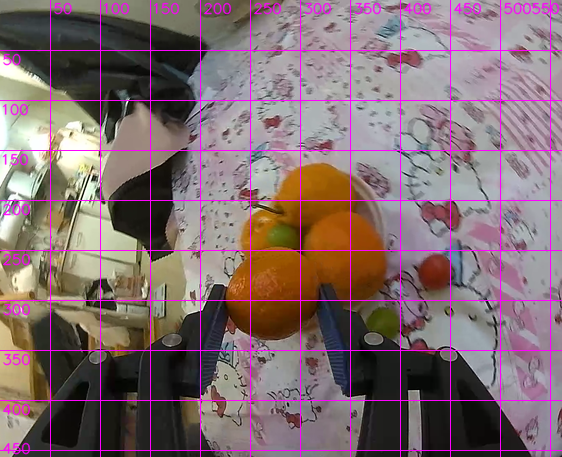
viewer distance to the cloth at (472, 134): 7.7 in
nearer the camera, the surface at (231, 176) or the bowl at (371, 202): the bowl at (371, 202)
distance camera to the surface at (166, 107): 27.4 in
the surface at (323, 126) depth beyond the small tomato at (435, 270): 6.9 in
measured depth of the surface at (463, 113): 8.0 in
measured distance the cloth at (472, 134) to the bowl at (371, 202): 5.4 in
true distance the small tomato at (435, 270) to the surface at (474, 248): 1.8 in
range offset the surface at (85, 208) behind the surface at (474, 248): 80.5 in
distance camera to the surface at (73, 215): 84.2 in
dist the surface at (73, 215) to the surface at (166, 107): 94.0 in
